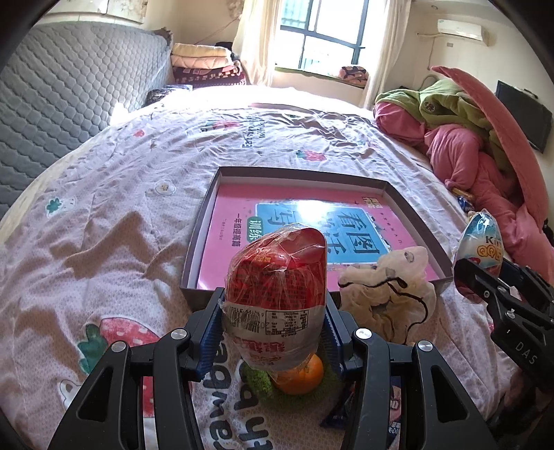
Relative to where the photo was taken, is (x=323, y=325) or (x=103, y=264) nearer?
(x=323, y=325)

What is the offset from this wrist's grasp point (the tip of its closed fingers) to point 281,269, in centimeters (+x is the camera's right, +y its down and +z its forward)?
(0.3, -2.2, -4.6)

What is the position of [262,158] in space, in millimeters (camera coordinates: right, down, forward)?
(-23, -162, 414)

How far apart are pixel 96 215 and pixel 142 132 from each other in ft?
1.190

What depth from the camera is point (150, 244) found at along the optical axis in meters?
0.222

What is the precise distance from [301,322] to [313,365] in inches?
2.91

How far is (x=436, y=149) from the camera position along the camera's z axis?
21.99 inches

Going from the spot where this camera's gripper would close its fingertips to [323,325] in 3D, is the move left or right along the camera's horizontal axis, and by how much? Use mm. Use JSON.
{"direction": "right", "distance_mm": 23}

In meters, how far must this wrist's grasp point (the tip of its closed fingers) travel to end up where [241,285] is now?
0.048

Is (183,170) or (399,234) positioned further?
(183,170)

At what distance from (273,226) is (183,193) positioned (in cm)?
14.8

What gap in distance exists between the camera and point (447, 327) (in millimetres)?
172

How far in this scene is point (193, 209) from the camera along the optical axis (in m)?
0.277

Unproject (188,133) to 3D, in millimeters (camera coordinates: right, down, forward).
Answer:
(-213, -262, 460)

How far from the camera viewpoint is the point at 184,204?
0.281 m

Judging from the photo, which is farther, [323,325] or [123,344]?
[323,325]

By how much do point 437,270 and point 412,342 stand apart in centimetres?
11.6

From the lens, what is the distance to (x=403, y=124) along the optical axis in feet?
2.413

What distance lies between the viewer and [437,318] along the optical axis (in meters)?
0.182

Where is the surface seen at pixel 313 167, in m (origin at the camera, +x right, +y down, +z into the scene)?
(0.082, -0.144, 0.413)

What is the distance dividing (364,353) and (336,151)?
20.57 inches

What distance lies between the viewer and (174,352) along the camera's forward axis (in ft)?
0.205

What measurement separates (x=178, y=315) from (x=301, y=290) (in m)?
0.134

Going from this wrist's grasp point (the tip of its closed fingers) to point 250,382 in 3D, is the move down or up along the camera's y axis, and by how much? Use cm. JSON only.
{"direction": "down", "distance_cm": 6.8}

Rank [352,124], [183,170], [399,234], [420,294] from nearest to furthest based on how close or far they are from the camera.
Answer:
[420,294], [399,234], [183,170], [352,124]

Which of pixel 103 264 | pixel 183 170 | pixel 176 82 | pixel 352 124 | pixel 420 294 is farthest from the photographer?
pixel 176 82

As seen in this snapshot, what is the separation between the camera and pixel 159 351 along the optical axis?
0.201 feet
